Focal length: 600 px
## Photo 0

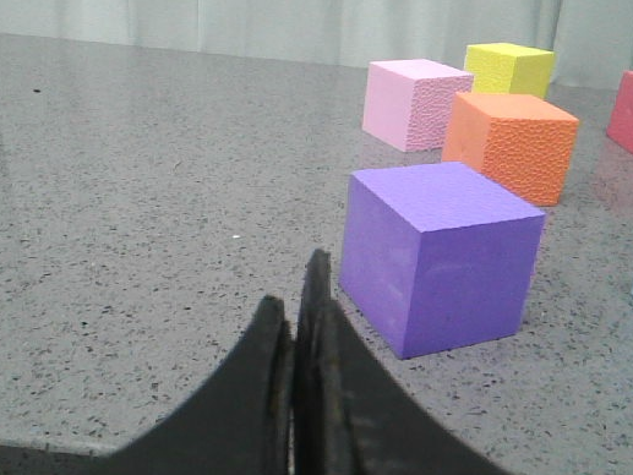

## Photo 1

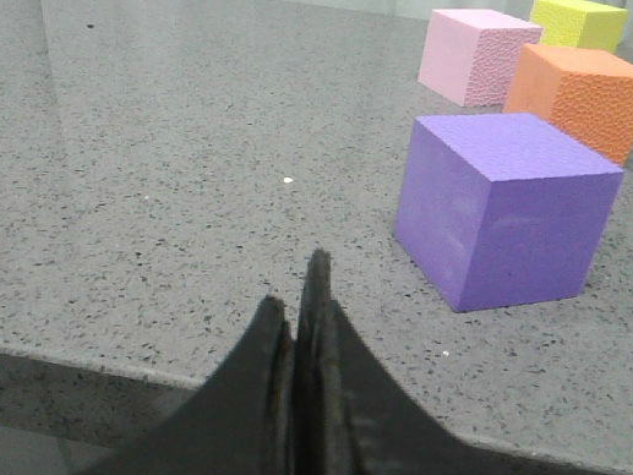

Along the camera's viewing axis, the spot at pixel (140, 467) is 2.4 inches out.
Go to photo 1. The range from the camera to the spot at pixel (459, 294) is 9.3 inches.
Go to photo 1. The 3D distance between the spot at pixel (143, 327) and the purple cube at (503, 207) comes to 5.3 inches.
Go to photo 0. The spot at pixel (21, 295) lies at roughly 10.5 inches from the camera.
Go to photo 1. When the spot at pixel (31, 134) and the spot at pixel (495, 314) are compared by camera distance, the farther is the spot at pixel (31, 134).
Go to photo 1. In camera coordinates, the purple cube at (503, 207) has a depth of 8.6 inches.
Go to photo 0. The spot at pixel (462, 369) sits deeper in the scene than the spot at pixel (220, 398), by 6.5 inches.
